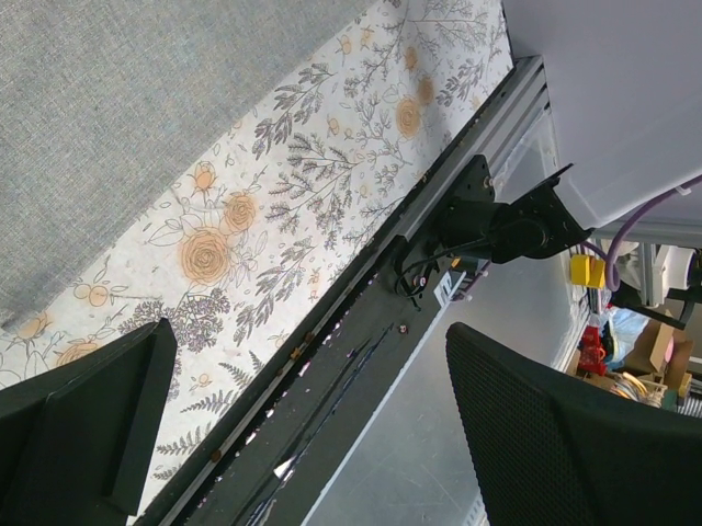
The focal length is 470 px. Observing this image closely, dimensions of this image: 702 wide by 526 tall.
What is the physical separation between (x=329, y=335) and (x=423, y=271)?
0.140 m

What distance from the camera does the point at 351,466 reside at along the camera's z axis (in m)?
0.483

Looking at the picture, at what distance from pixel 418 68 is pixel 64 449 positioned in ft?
1.564

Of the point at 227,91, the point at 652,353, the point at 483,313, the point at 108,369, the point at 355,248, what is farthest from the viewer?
the point at 652,353

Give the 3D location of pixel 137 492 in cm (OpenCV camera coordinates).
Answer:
(-5.5, 5.9, 11.6)

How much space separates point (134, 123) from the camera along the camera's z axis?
0.906 feet

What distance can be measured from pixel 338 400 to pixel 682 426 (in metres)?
0.406

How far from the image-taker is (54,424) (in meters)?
0.077

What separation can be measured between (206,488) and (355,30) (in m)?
0.398

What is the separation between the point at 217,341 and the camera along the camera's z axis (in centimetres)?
34.4

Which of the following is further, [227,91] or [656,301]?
[656,301]

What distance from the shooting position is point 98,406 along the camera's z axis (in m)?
0.094

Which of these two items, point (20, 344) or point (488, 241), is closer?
point (20, 344)

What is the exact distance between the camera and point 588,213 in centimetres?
42.1

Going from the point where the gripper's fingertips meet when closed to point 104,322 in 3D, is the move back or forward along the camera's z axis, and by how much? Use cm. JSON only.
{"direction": "forward", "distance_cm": 13.2}

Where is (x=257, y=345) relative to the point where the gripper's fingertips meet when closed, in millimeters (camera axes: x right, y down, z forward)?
(-62, 46, 225)

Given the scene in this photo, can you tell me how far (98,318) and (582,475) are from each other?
0.278 meters

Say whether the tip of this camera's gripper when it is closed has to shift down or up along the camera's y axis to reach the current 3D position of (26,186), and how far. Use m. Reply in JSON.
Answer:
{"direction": "up", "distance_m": 0.061}

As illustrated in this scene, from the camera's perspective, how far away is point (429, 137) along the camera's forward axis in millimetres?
511

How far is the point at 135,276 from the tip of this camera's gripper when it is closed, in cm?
18.9

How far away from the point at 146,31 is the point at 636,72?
2.053 feet

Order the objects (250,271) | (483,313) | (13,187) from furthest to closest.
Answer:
(483,313)
(250,271)
(13,187)

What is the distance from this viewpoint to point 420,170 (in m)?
0.508

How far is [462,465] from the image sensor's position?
2.216 feet

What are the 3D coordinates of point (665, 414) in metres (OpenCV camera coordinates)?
(0.050, 0.024, 0.078)

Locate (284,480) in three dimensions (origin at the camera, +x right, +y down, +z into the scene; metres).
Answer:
(-0.059, 0.194, 0.412)

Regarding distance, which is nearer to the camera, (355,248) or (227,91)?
(227,91)
